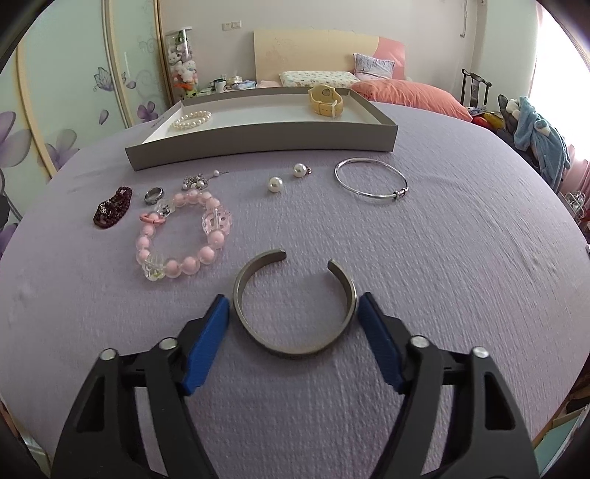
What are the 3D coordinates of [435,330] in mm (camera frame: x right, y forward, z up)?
(82, 107, -53)

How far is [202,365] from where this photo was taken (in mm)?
73

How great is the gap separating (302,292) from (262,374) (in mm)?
51

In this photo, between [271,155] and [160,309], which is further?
[271,155]

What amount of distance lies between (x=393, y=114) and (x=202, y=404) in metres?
0.477

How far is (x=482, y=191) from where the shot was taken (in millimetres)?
199

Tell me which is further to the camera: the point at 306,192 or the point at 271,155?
the point at 271,155

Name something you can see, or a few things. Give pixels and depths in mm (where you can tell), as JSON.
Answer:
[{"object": "grey cuff bracelet", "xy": [295, 302]}, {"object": "purple worktop", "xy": [443, 276], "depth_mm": 130}]

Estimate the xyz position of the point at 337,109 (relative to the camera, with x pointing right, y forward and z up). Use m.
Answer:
(0.064, 0.297, 0.195)

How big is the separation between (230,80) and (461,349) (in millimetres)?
2212

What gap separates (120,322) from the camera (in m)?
0.108

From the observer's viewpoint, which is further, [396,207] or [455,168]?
[455,168]

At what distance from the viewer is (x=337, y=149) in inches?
9.34

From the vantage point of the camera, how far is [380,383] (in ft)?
0.299

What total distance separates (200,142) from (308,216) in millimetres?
149

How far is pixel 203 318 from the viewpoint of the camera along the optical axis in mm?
90

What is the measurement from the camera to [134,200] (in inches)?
7.42

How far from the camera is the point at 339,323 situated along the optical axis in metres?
0.115
